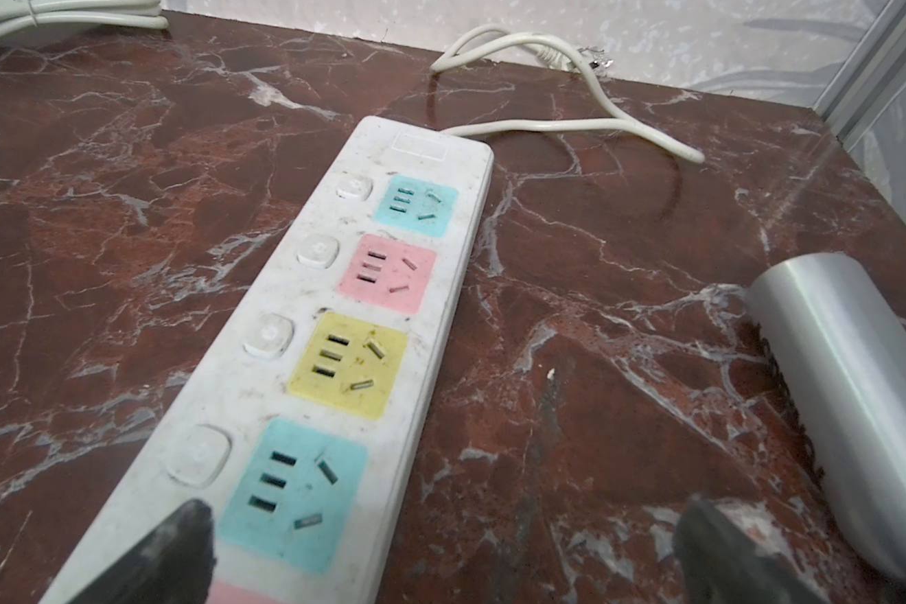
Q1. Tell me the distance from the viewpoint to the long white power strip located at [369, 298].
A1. 7 inches.

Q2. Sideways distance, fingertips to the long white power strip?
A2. 1 inch left.

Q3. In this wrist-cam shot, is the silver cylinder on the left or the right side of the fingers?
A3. Right.

